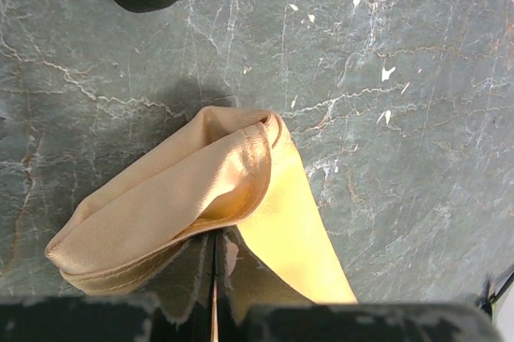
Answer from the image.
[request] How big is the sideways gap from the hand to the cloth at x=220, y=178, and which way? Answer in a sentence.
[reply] Measured left/right from the fingertips, the cloth sits 0.2 cm right.
